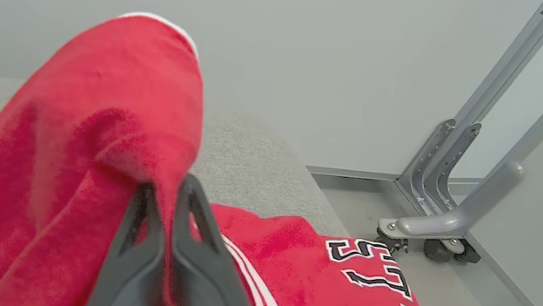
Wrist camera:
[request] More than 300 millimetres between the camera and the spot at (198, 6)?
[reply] yes
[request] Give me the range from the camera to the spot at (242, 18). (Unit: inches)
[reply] approx. 22.8 inches
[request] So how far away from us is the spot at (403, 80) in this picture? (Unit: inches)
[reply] approx. 29.0 inches
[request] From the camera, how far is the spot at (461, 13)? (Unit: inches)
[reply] approx. 25.9 inches
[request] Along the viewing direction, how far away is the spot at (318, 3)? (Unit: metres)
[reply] approx. 0.603 metres
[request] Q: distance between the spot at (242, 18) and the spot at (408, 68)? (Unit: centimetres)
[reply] approx. 28.1 centimetres
